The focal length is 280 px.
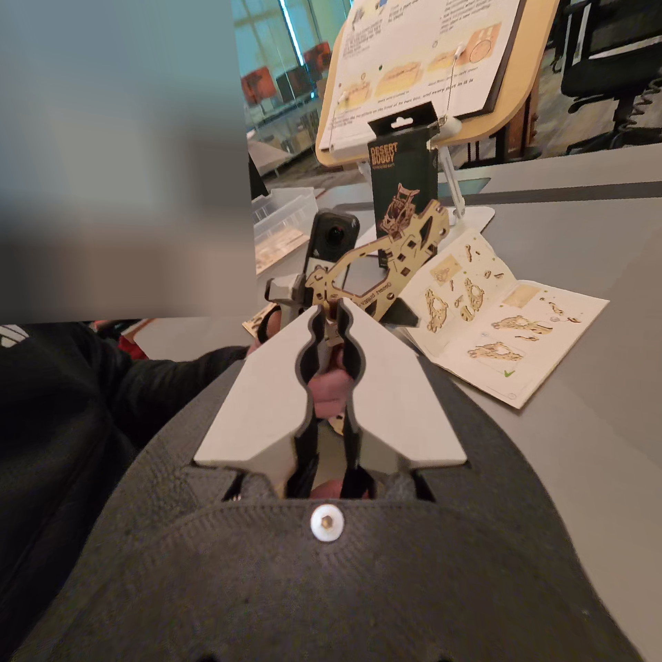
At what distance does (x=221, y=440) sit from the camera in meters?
0.068

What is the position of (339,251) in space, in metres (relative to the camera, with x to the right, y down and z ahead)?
(0.008, -0.079, 0.273)

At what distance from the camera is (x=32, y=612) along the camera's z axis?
0.137 m

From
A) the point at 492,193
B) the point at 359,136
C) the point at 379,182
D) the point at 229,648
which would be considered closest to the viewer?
the point at 229,648

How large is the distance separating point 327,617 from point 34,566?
0.679ft

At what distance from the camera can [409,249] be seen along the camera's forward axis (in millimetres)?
144

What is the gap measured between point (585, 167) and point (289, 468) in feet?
2.239

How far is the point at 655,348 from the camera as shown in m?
0.236

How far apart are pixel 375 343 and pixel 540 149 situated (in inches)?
113.83

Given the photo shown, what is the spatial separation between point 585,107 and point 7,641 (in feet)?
12.525

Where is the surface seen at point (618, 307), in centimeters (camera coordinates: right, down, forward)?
(28.4, -2.3, 27.4)

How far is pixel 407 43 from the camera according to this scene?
38.1cm

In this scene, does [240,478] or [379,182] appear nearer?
[240,478]

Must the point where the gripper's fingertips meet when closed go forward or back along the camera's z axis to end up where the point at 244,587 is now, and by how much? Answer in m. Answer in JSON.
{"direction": "back", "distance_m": 0.110}

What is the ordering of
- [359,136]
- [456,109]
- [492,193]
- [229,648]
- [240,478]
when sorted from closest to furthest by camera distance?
[229,648]
[240,478]
[456,109]
[359,136]
[492,193]

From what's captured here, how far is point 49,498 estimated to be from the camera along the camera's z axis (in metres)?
0.170

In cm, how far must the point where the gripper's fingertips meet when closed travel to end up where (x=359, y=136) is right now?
39.1

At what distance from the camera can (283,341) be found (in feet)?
0.335

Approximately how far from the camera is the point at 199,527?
0.159 ft

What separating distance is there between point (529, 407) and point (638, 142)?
2191 millimetres

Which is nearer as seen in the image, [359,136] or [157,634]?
[157,634]

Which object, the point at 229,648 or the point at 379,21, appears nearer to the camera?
the point at 229,648

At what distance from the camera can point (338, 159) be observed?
0.470 meters

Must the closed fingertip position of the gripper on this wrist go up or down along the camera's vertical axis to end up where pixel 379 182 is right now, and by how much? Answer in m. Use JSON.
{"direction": "up", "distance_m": 0.195}

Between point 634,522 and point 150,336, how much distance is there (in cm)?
73.6

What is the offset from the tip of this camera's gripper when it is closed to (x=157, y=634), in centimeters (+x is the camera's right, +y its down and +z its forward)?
(-2.4, 5.6, -11.5)

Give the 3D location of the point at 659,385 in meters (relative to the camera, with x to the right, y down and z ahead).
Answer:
(0.257, 0.042, 0.217)
